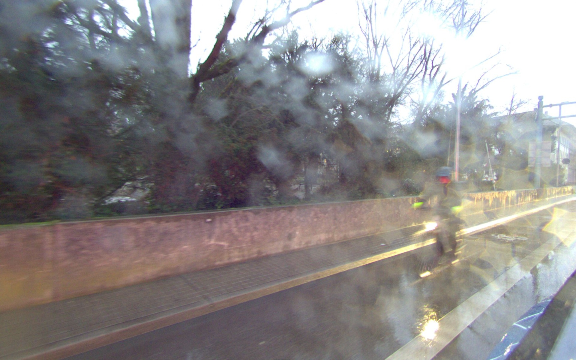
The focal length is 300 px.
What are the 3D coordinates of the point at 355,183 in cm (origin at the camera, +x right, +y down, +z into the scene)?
(216, 20, 894)

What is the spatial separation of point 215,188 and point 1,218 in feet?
11.5

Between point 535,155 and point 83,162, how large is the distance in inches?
1144

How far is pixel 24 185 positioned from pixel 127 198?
227 cm

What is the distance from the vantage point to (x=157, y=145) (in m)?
5.75

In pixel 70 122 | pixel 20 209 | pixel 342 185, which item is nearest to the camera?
pixel 20 209

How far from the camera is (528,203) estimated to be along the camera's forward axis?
52.4 ft

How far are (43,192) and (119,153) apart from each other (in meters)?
1.29

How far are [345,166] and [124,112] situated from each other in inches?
255

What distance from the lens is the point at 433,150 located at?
19.8 m

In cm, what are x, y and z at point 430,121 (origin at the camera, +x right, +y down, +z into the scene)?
(982, -356, 1999)

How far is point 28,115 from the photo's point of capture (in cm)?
451

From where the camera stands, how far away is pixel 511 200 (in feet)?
49.5

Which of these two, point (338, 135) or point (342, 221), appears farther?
point (338, 135)

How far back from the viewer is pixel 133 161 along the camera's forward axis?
6661mm

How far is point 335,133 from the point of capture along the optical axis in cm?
787

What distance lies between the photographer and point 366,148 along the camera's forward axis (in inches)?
358

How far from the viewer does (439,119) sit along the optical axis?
20.7 m

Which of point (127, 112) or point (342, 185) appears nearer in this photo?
point (127, 112)

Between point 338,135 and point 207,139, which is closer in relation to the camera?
point 207,139

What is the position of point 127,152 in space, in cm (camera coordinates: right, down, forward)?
(-285, -42, 539)

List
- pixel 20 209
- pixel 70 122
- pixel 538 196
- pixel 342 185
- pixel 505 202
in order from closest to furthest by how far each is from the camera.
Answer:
1. pixel 20 209
2. pixel 70 122
3. pixel 342 185
4. pixel 505 202
5. pixel 538 196

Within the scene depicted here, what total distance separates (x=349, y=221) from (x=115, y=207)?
197 inches
